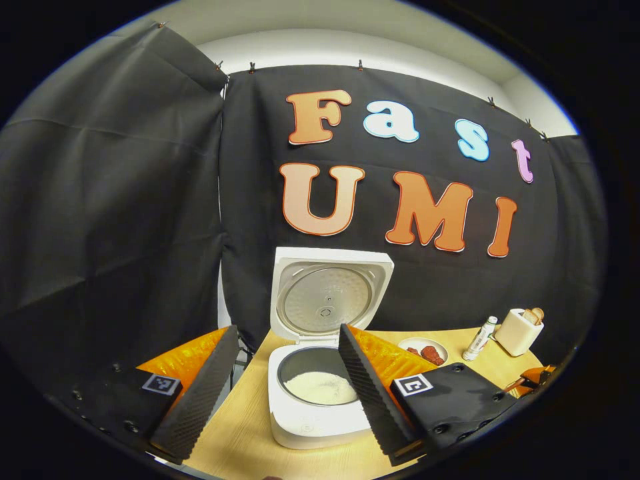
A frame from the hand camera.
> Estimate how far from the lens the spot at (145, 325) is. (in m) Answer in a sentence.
From where the picture was taken, the spot at (145, 325) is about 0.444 m away.
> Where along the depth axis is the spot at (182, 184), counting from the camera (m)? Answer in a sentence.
Looking through the camera, the spot at (182, 184) is about 0.614 m away.
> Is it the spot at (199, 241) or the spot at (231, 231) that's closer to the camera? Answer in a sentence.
Out of the spot at (199, 241) and the spot at (231, 231), closest to the camera is the spot at (199, 241).
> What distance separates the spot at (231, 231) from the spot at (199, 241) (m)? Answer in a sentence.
The spot at (231, 231) and the spot at (199, 241) are 0.182 m apart.
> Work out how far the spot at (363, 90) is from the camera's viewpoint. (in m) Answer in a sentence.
Measured from the camera, the spot at (363, 90) is 0.698 m away.
